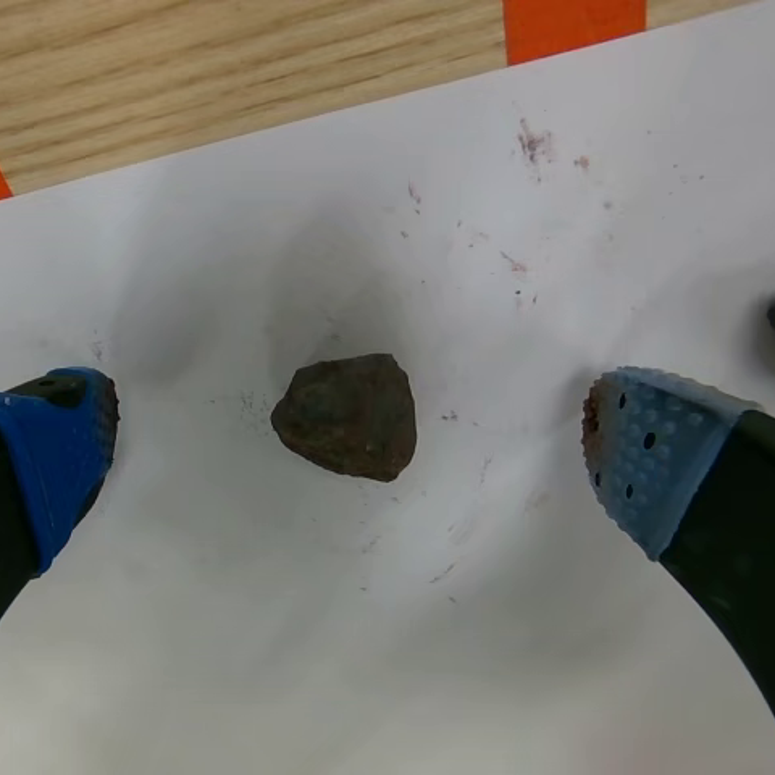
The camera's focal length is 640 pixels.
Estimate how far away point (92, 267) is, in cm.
11.1
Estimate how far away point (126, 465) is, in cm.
13.1
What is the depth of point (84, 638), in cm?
15.5
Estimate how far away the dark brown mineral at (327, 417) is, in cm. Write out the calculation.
True size ≈ 2.5 cm
Edges: (272, 417), (414, 417)
Size in pixels = 414 - 272 = 142 px
Depth = focal length · true size / size in pixels = 640 · 2.5 / 142 = 11.3 cm
